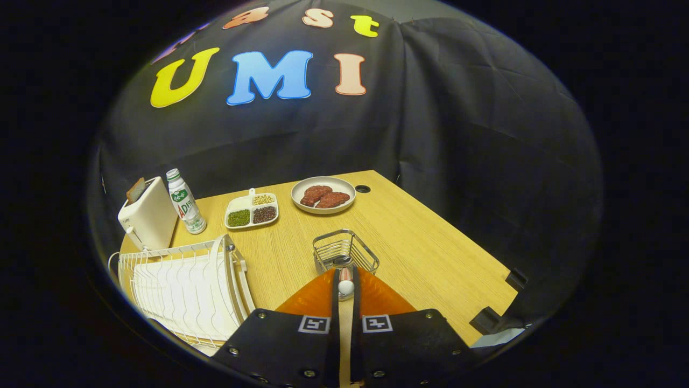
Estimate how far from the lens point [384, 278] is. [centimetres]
27.4 centimeters.

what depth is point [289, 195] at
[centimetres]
53.9 centimeters.

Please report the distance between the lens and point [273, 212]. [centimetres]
42.8 centimeters.

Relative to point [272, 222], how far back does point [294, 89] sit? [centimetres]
15.4 centimeters.

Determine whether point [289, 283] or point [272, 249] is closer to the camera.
Point [289, 283].

